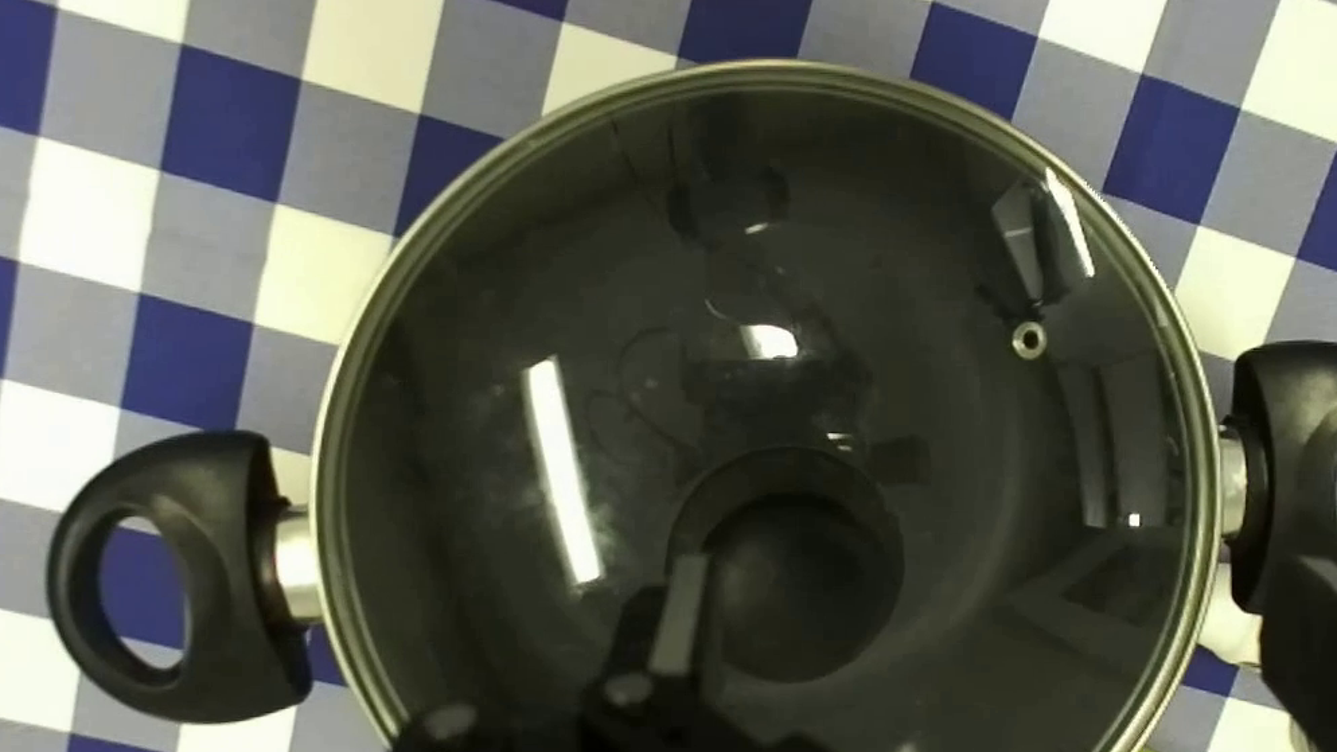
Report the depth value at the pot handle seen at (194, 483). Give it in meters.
0.267 m
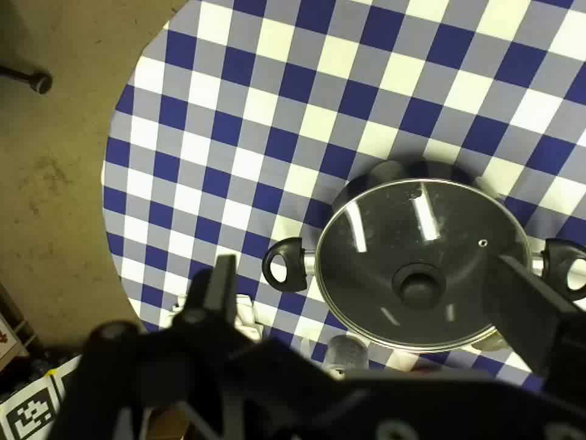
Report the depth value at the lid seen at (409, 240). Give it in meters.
0.529 m
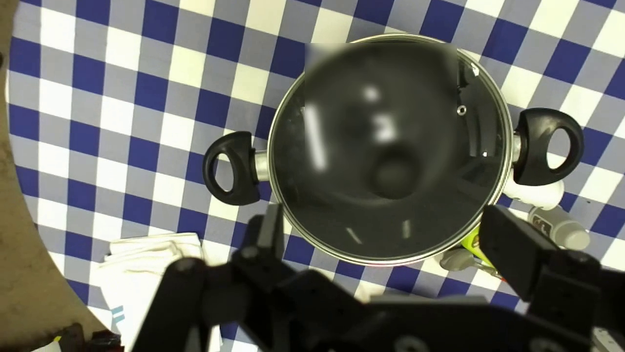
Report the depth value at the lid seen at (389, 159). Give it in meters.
0.329 m
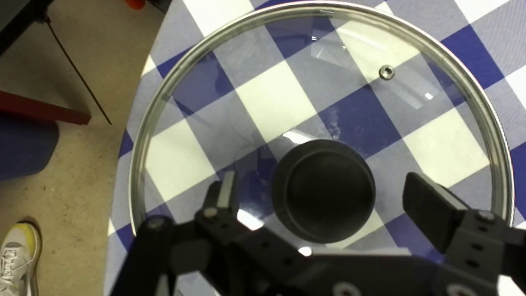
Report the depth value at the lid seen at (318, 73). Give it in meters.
0.208 m
